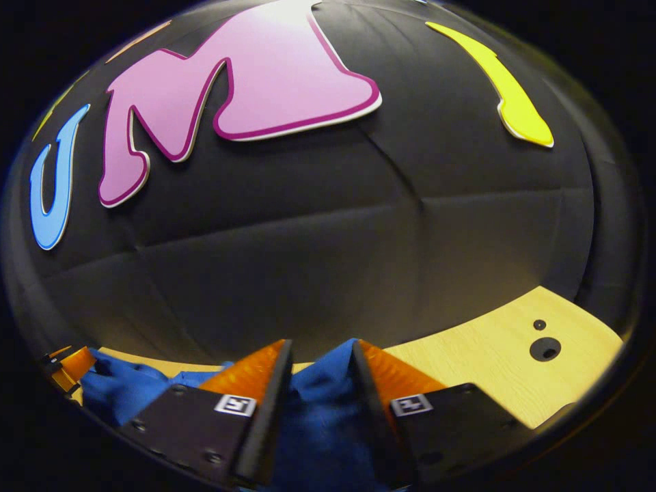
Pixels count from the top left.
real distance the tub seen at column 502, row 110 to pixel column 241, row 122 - Not visible.
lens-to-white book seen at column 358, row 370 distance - Can't see any white book.
direct distance pixel column 396, row 114–pixel column 288, row 306 - 9.9 inches.
worktop pixel - column 484, row 355
